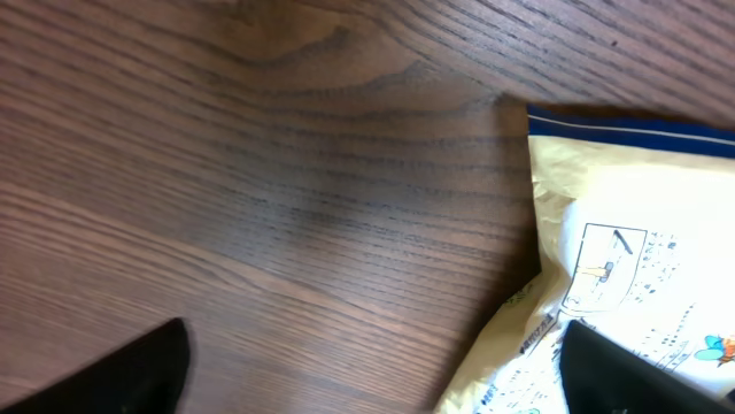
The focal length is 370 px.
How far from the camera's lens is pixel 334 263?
0.185m

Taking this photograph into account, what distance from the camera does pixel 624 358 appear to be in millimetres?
74

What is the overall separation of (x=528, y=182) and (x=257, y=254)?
0.428 ft

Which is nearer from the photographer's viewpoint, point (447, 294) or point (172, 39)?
point (172, 39)

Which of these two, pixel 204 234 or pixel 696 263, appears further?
pixel 204 234

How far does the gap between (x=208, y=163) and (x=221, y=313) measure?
3.63 inches

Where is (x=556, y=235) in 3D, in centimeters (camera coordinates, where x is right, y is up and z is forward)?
(7.0, -1.0, 13.9)

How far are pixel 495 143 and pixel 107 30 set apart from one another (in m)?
0.154

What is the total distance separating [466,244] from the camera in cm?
17.5

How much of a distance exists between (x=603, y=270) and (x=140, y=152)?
0.197 meters

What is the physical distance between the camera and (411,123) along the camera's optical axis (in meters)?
0.147

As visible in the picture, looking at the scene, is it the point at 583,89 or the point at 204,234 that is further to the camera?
the point at 204,234

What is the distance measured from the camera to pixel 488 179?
0.157 metres

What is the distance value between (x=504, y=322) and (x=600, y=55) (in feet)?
0.387

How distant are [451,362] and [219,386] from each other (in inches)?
5.98

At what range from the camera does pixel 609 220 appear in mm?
132

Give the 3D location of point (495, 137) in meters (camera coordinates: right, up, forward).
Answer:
(0.050, 0.028, 0.148)

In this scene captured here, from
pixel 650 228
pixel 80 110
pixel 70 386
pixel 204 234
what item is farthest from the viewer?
pixel 204 234

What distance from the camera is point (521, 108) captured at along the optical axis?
0.465ft

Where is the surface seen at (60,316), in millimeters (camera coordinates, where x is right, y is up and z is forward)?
(-183, -64, 219)

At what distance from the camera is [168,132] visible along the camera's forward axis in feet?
0.511

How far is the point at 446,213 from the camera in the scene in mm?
167

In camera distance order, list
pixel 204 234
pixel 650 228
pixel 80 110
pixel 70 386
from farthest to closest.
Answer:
pixel 204 234 > pixel 80 110 > pixel 650 228 > pixel 70 386
